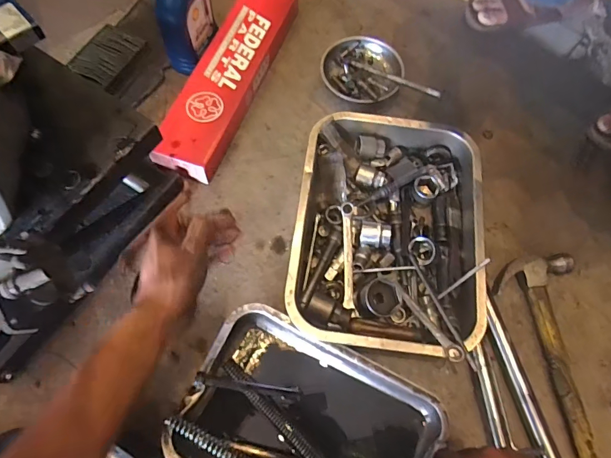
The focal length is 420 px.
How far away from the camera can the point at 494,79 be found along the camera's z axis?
787mm

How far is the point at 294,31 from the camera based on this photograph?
2.748 ft

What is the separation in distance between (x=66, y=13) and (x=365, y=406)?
113.0cm

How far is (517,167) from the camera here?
71.8 centimetres

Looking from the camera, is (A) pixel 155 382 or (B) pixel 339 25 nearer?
(A) pixel 155 382

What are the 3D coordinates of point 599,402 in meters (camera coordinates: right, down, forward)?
(0.401, 0.236, 0.562)

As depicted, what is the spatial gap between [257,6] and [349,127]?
309 millimetres

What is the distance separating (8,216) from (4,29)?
17.6cm

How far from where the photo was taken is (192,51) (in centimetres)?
72.9

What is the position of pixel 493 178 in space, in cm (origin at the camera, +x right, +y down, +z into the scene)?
(32.5, -8.7, 71.4)

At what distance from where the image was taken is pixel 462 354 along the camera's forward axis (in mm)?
510

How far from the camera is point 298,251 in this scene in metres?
0.572

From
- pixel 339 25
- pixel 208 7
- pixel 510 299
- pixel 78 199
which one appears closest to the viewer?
pixel 78 199

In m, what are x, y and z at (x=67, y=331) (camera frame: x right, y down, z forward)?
(-0.328, 0.141, 0.586)

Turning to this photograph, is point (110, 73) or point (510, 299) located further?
point (110, 73)

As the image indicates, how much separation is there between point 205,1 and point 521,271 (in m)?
0.667

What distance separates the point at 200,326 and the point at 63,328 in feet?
0.608

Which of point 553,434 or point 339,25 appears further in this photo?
point 339,25

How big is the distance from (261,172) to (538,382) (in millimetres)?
515

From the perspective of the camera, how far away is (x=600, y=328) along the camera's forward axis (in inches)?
23.80

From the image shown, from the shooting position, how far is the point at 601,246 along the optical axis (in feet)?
2.159

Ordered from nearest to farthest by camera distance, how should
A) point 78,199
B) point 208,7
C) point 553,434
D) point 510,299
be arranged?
point 78,199 < point 553,434 < point 510,299 < point 208,7

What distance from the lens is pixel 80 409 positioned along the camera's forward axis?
301mm
